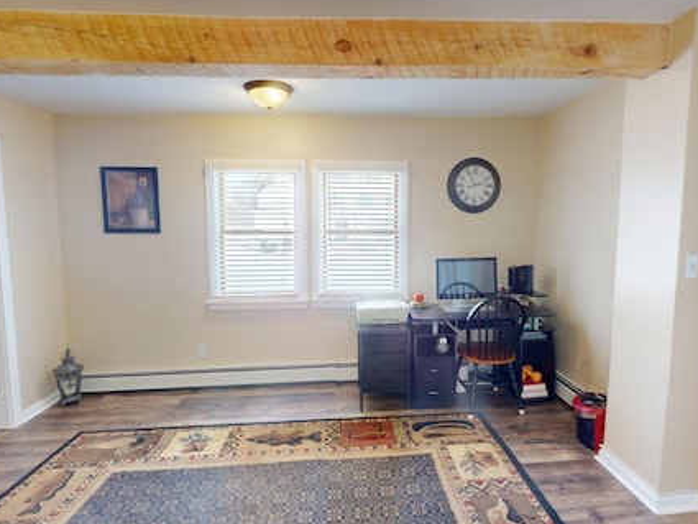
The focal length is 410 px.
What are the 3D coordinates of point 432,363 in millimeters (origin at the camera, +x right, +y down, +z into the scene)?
(681, 812, 3216)

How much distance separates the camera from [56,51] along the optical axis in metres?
1.84

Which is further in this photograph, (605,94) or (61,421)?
(61,421)

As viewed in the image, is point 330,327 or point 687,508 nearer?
point 687,508

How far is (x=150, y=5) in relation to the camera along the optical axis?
5.85 ft

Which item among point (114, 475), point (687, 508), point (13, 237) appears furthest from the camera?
point (13, 237)

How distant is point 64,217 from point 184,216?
1.02 m

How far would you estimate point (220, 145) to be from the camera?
12.1 ft

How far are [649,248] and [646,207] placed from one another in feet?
0.72

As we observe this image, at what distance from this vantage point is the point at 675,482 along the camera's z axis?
1981 millimetres

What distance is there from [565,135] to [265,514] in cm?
343

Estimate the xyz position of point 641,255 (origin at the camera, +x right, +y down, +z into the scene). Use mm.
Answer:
(1567, -35, 2076)

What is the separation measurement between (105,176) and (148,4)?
2335 mm

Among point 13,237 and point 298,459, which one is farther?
point 13,237

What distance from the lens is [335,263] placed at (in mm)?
3802

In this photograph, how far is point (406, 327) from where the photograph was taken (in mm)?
3261

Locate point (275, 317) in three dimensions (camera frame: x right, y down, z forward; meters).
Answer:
(-0.67, 0.52, 3.83)

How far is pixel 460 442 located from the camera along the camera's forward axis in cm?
271

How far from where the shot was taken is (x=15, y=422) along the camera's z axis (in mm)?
3203

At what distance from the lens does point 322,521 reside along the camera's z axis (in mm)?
2047

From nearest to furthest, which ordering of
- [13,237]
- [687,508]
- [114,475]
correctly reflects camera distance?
[687,508], [114,475], [13,237]

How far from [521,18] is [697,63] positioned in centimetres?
82

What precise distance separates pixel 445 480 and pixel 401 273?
1871 millimetres
